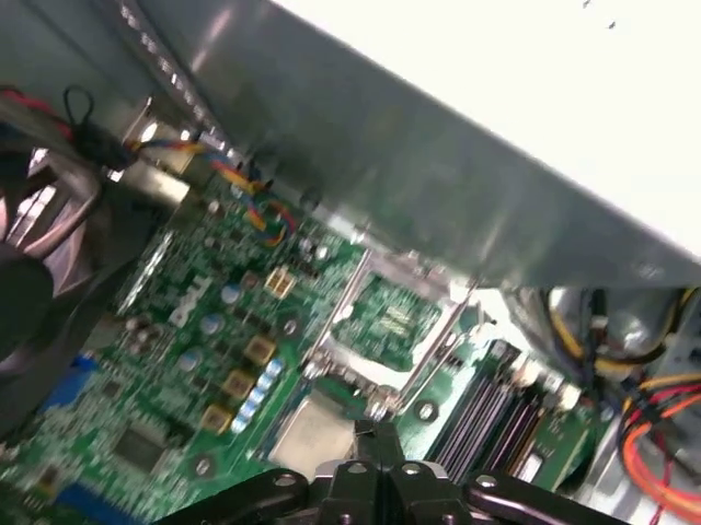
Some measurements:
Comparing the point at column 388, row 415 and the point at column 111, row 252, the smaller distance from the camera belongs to the point at column 111, row 252.
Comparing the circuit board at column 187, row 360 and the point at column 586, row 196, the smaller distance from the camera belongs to the point at column 586, row 196.
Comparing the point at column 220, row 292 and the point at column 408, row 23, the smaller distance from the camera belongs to the point at column 408, row 23.
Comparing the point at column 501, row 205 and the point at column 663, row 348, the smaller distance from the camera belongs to the point at column 501, row 205.
